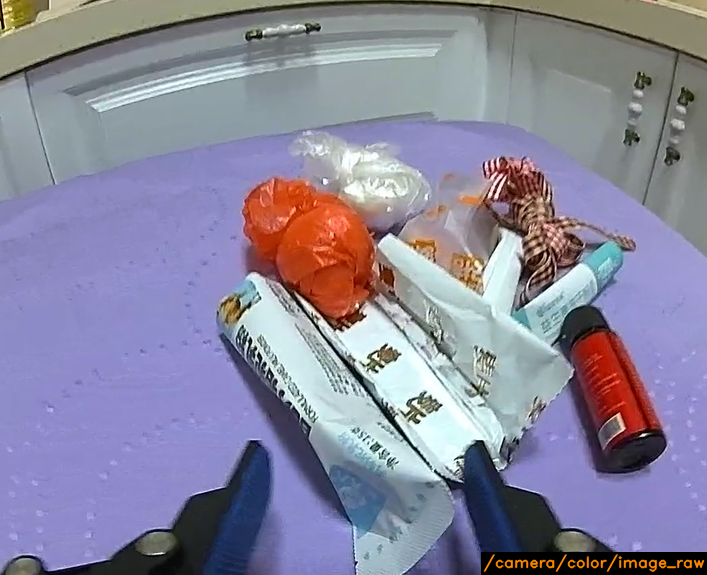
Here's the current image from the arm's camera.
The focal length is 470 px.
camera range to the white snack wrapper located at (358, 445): 4.5 inches
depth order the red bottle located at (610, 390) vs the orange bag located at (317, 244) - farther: the orange bag
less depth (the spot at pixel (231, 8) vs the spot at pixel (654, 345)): the spot at pixel (654, 345)
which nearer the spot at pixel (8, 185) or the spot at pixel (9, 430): the spot at pixel (9, 430)
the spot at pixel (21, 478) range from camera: 5.5 inches
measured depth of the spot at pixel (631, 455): 5.2 inches
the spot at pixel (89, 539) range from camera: 4.8 inches
